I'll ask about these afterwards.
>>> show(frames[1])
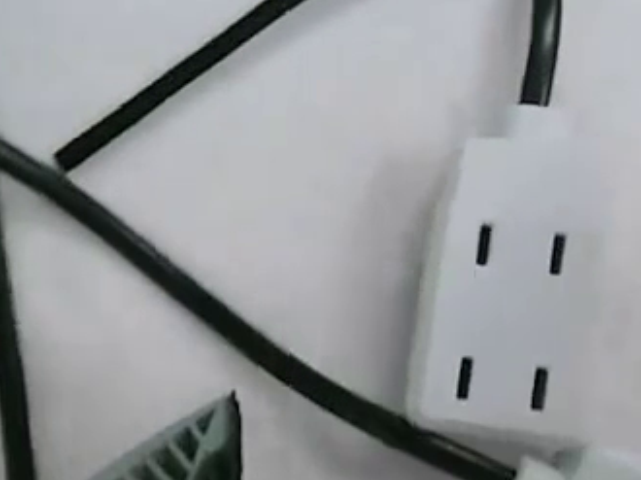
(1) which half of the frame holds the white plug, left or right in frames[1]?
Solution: right
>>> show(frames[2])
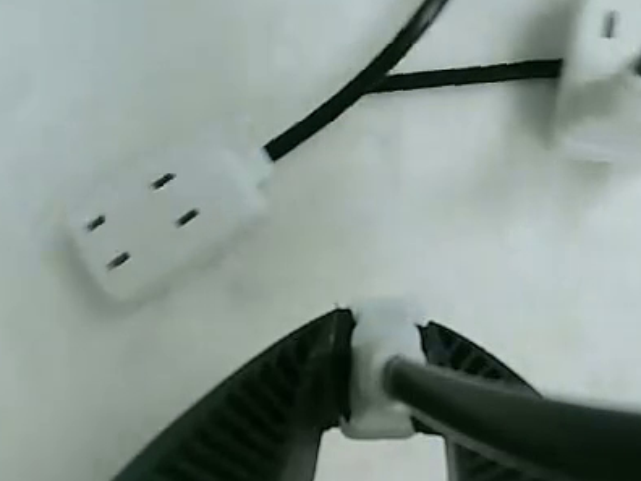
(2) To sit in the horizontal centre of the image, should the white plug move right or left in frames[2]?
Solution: right
